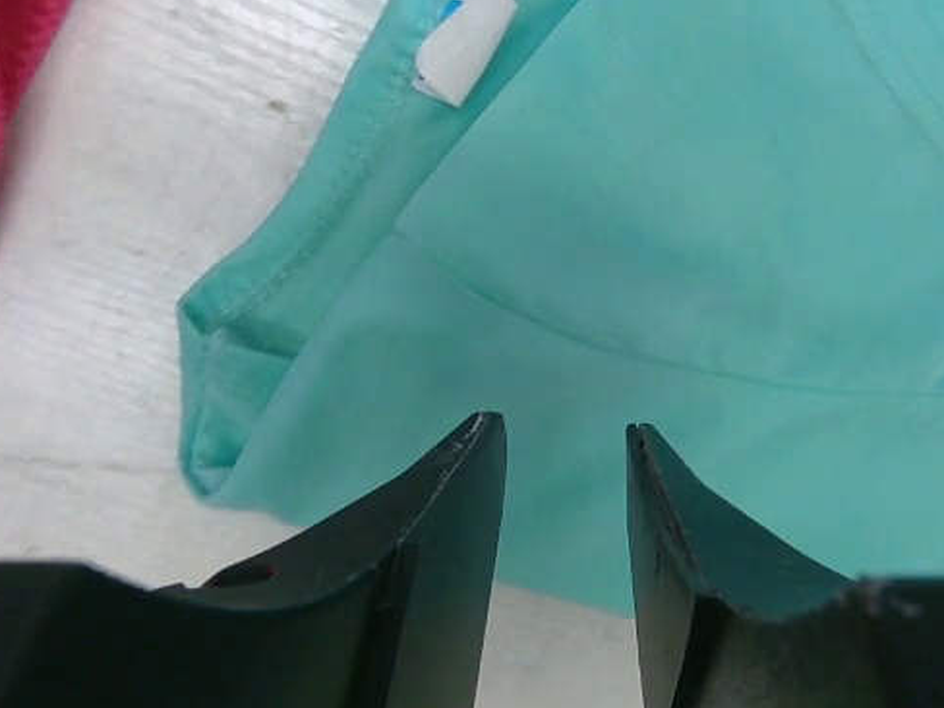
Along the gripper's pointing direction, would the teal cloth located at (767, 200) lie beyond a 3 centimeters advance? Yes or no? yes
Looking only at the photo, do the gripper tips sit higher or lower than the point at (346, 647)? higher
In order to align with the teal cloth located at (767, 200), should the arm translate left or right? right
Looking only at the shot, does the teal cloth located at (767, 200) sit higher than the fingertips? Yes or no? yes
